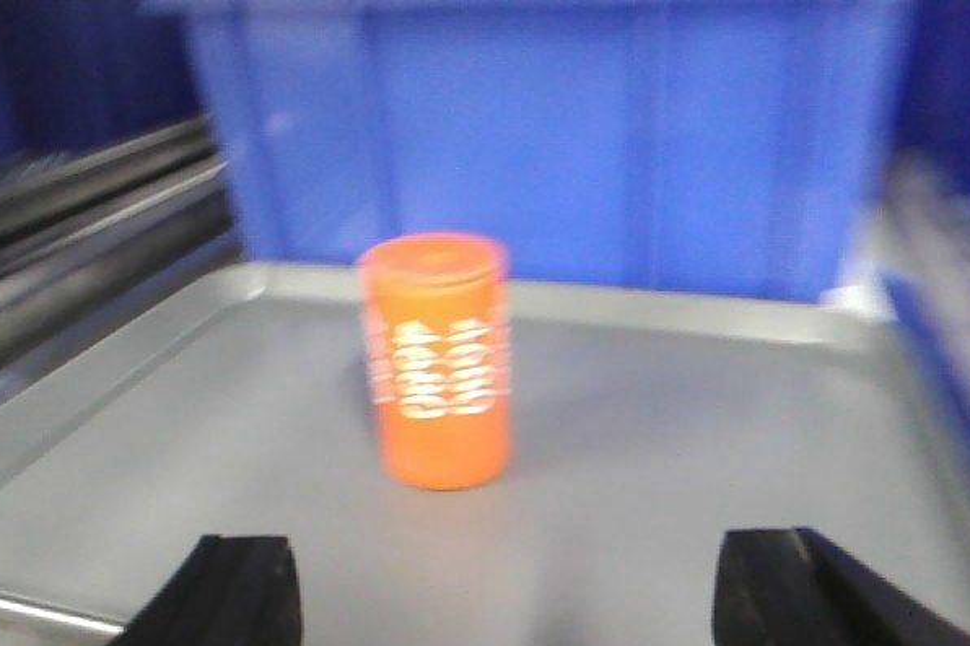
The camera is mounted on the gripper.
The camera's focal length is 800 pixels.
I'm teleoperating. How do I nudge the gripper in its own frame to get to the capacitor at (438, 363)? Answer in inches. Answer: Using the gripper's own axes, the move from the fingertips to the capacitor at (438, 363) is 0.7 in to the left, 1.0 in down and 5.8 in forward.
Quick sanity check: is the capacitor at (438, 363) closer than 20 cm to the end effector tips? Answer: yes
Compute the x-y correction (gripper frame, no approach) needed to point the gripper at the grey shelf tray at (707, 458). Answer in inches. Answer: To center the grey shelf tray at (707, 458) on the tool axis, the gripper moves 3.3 in to the right and 2.9 in down.
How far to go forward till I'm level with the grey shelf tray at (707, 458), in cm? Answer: Approx. 17.4 cm.
